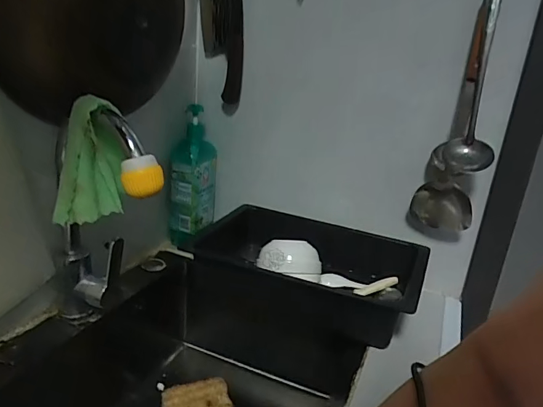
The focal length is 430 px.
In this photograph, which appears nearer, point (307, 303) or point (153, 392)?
point (307, 303)

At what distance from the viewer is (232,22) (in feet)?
2.458

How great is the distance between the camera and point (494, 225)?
0.725 meters

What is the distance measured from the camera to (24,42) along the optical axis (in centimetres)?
58.5

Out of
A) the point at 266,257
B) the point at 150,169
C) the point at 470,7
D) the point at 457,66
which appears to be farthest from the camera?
the point at 457,66

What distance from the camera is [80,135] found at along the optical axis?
486mm

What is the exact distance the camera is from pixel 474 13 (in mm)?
796

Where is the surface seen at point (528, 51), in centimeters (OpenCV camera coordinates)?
(38.8, -23.0, 65.6)

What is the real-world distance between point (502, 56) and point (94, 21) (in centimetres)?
59.5

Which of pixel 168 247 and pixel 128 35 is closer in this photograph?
pixel 128 35

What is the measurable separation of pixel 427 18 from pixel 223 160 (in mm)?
443

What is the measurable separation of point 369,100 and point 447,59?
17.0 cm

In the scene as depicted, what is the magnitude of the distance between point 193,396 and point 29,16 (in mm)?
587

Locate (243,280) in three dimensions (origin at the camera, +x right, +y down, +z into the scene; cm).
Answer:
(-4.1, 11.1, 62.1)

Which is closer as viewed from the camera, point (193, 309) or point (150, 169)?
point (150, 169)

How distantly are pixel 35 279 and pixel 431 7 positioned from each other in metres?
0.727

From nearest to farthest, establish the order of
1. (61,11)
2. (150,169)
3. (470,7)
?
(150,169), (61,11), (470,7)

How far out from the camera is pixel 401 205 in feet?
3.951

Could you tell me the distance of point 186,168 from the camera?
2.615ft

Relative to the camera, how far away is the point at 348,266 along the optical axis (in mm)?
775

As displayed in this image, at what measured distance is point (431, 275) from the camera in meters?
0.766

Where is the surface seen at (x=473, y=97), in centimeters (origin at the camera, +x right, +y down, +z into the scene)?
(30.6, -16.1, 65.9)

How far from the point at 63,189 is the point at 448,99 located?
809 mm
